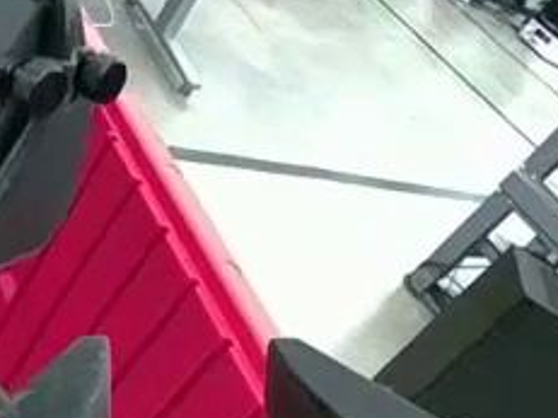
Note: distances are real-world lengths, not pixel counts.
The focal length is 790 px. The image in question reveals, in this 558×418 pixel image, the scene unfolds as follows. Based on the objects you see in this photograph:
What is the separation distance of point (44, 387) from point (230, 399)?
24.6cm

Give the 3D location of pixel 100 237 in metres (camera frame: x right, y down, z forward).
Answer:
(-0.091, 0.015, 0.387)

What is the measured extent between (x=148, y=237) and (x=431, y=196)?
3.11 m

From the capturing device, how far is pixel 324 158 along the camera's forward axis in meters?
3.08

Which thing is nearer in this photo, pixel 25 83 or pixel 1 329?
pixel 25 83

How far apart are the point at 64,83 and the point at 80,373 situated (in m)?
0.12

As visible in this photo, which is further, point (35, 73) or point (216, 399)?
point (216, 399)

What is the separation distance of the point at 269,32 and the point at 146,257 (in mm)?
3553

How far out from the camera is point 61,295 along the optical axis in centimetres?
40.9

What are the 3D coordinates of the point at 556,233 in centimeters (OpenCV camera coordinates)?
(75.7, 7.2, 241.0)

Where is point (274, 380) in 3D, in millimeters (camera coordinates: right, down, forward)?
(-1, 22, 101)

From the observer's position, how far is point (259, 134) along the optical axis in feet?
9.62

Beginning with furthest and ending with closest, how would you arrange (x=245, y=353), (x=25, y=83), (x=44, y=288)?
(x=44, y=288) → (x=245, y=353) → (x=25, y=83)

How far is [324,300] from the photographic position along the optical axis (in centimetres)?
236.1

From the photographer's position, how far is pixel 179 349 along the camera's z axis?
1.125 feet

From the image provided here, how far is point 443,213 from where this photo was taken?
3336 millimetres

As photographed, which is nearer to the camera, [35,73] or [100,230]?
[35,73]

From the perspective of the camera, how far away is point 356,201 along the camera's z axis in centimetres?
298.9

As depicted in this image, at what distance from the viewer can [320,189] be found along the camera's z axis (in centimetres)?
289.8

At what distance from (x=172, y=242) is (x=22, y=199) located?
155 mm

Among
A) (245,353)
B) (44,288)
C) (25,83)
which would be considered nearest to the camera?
(25,83)

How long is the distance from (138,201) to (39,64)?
0.19 m

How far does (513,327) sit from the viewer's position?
184.7 cm
